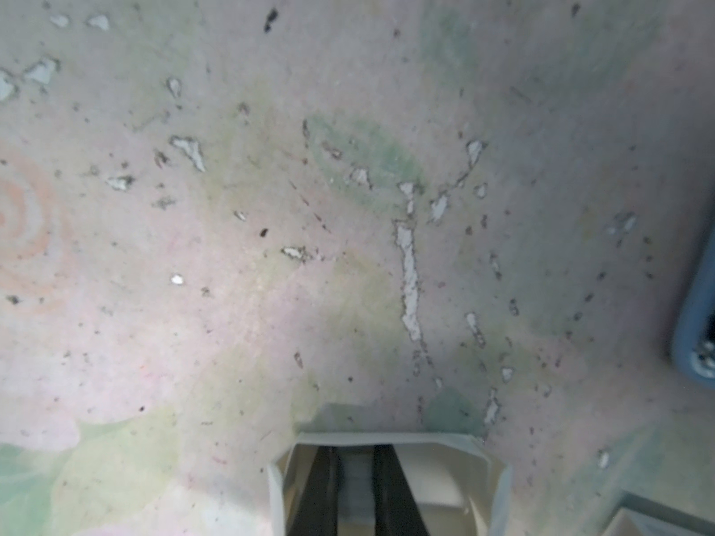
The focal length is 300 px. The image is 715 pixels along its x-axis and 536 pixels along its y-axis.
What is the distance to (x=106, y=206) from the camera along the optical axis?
8.3 cm

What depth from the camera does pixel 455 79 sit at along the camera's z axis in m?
0.079

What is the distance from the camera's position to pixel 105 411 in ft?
0.305

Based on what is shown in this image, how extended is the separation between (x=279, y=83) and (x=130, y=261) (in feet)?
0.205

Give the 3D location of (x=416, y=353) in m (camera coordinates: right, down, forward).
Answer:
(0.018, 0.024, 0.091)

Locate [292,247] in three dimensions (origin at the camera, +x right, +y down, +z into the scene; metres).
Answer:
(-0.018, -0.005, 0.086)

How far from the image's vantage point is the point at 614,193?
8.4cm

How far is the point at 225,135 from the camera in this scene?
81 millimetres

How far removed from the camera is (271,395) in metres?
0.092

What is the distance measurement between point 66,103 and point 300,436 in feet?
0.357

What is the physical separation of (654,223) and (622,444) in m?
0.065

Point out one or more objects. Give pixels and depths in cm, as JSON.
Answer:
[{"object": "staples", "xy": [357, 483], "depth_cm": 9.2}, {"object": "white card tray", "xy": [380, 438], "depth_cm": 9.1}]

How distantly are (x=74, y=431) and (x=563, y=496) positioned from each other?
0.161 m

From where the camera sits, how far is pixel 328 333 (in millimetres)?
89

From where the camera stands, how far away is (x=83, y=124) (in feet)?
0.263
